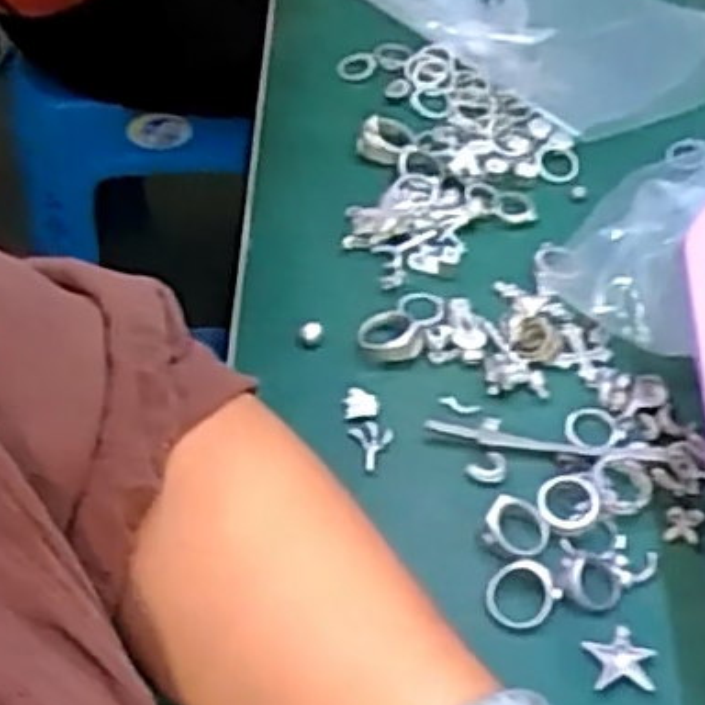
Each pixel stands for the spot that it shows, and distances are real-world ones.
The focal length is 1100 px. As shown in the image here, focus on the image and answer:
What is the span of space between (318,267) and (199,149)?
532 mm

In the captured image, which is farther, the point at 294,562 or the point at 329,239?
the point at 329,239

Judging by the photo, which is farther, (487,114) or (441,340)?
(487,114)

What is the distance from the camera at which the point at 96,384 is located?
320 mm

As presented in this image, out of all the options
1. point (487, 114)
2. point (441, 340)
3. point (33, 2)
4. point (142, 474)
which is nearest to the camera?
point (142, 474)

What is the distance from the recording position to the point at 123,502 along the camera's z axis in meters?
0.323

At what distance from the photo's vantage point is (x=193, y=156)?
100.9 cm

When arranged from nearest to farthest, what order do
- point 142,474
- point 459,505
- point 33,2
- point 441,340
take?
point 142,474 < point 459,505 < point 441,340 < point 33,2

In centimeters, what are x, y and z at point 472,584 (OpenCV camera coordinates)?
(4.4, 8.5, 40.3)

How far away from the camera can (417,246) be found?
20.02 inches

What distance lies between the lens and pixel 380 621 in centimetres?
33.1

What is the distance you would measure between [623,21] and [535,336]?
218 millimetres

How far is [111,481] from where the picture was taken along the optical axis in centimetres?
31.9

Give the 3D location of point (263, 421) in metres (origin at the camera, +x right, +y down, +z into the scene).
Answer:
(-0.030, 0.023, 0.374)

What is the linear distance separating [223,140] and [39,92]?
17.1 centimetres

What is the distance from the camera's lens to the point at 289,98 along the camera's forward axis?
597 millimetres

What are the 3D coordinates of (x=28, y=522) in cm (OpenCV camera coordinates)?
(-8.1, 4.3, 27.5)

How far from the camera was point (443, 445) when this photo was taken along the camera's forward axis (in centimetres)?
44.4

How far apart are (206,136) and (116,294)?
659 mm

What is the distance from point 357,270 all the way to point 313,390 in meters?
0.071

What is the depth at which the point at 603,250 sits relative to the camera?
0.469 metres

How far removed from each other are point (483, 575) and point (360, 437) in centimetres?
7.7

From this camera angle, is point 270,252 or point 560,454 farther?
point 270,252
